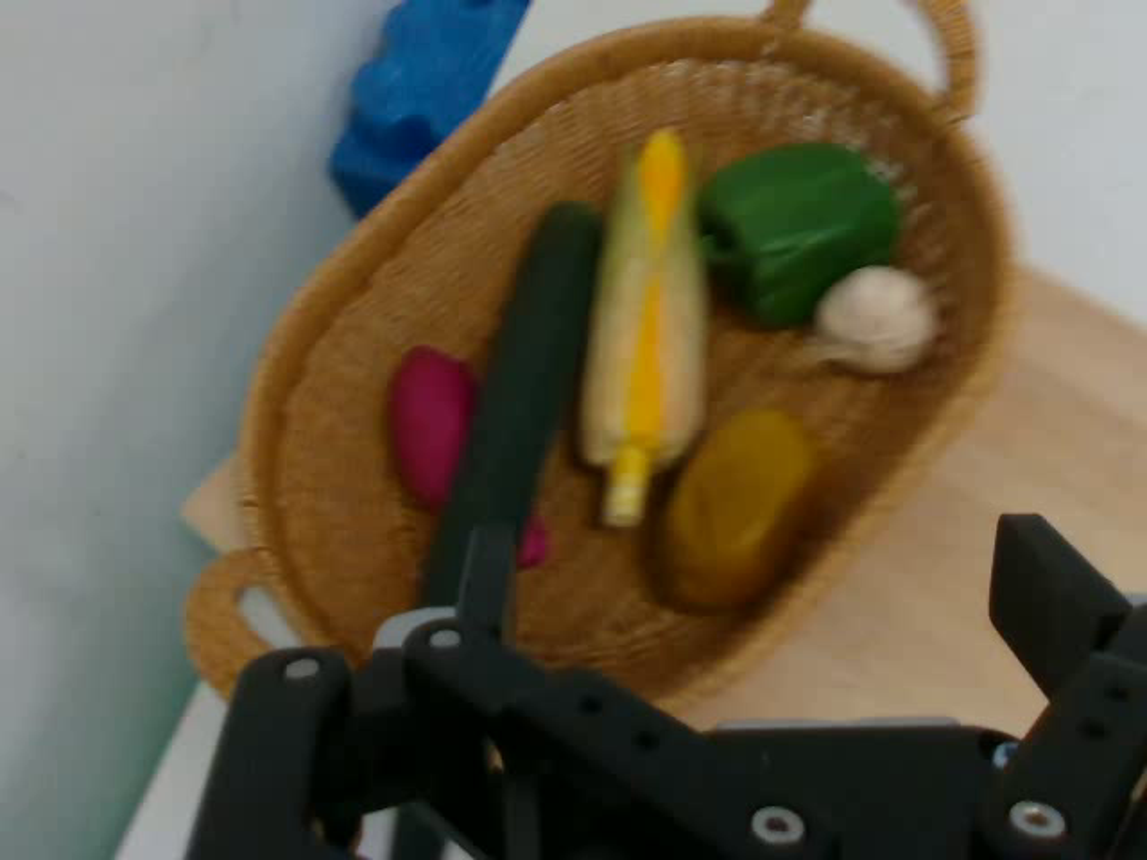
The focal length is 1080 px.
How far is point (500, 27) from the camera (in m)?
0.755
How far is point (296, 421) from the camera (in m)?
0.498
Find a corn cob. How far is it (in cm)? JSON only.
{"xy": [646, 343], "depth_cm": 47.6}
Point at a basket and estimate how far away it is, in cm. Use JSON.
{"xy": [294, 386], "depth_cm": 49.7}
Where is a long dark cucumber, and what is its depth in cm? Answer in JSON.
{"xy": [520, 393], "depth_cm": 46.0}
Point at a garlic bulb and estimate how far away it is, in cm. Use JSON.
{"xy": [871, 318], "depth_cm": 47.3}
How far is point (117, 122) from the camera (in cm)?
59.1
